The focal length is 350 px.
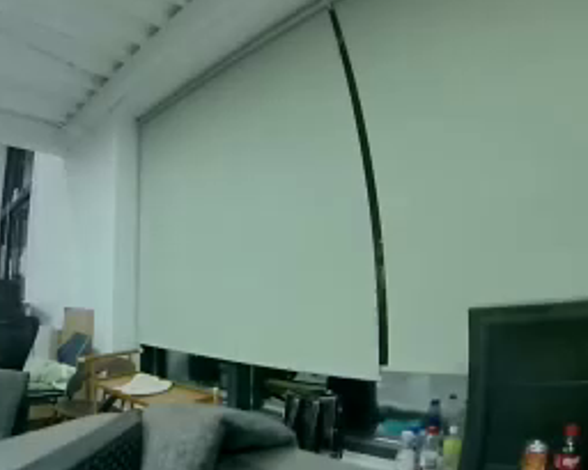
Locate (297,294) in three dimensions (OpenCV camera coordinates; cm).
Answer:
(2.1, 27.0, 162.8)

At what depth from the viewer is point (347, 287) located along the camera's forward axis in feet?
4.97

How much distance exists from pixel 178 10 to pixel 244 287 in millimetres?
1749

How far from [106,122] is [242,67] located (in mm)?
1278

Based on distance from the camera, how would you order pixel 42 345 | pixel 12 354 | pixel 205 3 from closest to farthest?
pixel 12 354 < pixel 205 3 < pixel 42 345

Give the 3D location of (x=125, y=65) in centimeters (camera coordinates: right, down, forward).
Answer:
(-114.7, -129.0, 221.1)

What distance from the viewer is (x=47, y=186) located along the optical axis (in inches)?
123.49

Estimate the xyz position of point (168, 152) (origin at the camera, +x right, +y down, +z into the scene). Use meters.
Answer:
(-0.830, -0.586, 2.270)

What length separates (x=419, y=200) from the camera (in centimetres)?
141.1

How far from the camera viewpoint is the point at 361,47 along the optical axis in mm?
1589

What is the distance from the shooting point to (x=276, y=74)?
1832 mm

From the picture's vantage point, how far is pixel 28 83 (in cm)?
211.1

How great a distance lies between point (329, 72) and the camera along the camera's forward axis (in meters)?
1.67

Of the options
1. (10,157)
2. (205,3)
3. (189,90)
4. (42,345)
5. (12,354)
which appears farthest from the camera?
(10,157)

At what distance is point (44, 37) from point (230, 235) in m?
1.84

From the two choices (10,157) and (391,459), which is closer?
(391,459)

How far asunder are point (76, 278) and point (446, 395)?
8.738 feet

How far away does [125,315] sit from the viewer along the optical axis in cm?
218.6

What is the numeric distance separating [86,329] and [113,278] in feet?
1.90

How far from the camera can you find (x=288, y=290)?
1661 mm

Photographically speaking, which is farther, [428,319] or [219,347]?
[219,347]

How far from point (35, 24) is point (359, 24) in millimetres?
1913

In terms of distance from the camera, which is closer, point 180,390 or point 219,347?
point 180,390
